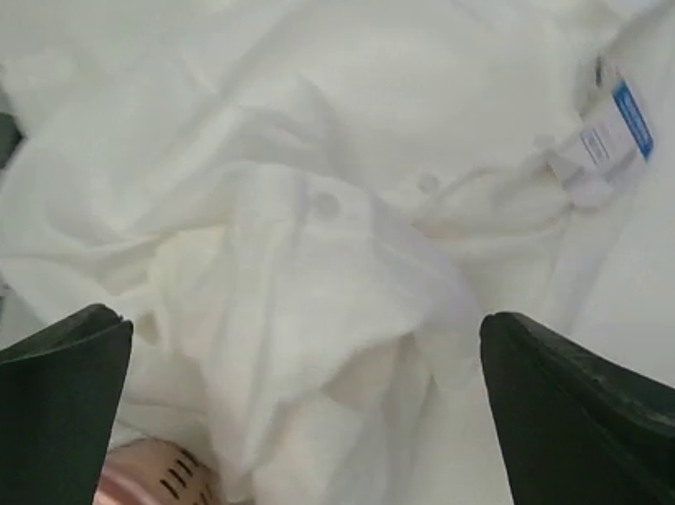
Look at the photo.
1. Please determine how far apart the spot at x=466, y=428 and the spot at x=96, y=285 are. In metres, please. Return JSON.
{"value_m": 0.243}
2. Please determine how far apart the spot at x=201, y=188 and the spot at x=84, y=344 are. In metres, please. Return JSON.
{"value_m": 0.227}
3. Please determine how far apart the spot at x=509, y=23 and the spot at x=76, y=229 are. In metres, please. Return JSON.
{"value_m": 0.286}
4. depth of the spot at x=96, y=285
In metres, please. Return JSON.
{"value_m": 0.365}
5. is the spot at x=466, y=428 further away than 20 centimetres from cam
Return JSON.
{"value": true}
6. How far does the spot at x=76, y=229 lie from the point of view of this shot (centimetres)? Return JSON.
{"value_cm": 34.7}
